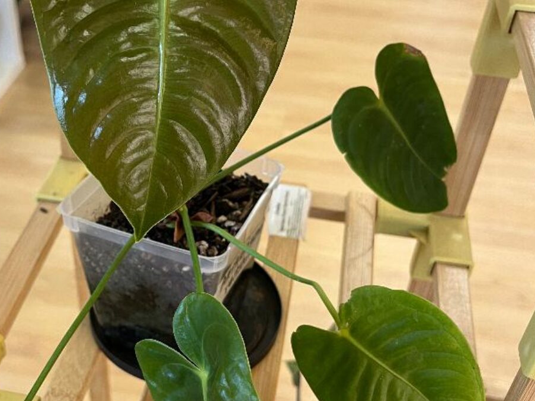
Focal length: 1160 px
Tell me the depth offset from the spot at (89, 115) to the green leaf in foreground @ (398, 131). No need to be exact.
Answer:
18 cm
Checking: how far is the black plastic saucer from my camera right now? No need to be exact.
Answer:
72 cm
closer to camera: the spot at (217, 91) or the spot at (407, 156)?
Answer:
the spot at (217, 91)
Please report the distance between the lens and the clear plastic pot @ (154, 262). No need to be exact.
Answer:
65 cm
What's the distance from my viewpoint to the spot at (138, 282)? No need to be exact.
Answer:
67 cm
